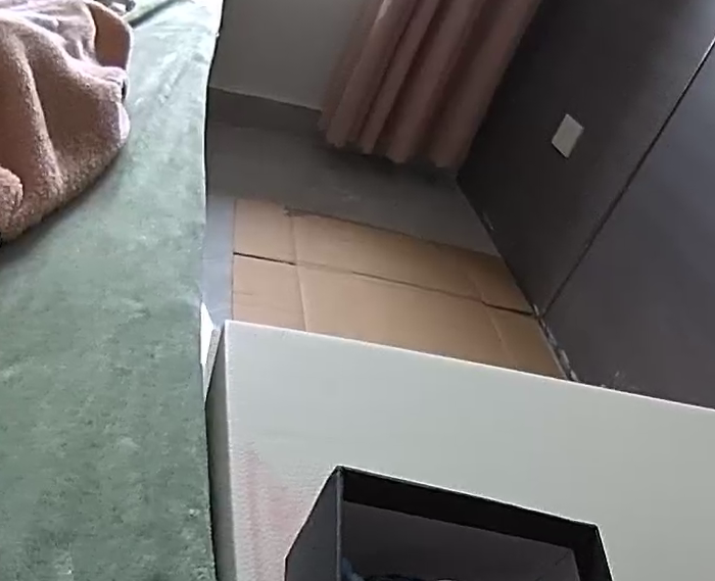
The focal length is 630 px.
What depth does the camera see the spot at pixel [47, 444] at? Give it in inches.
8.7 in
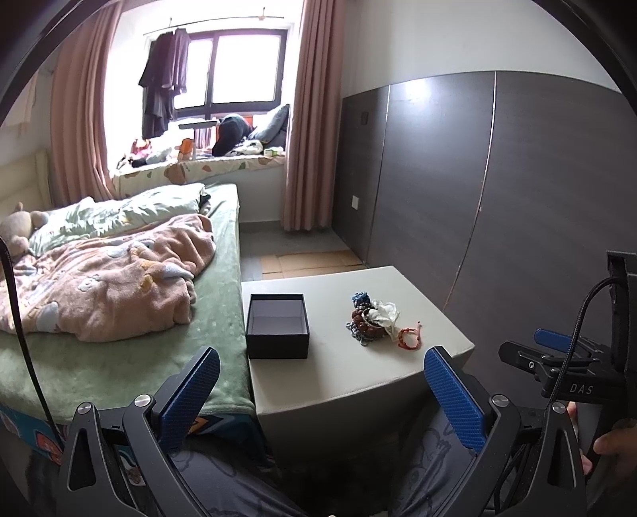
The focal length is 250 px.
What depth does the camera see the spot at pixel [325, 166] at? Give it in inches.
70.6 in
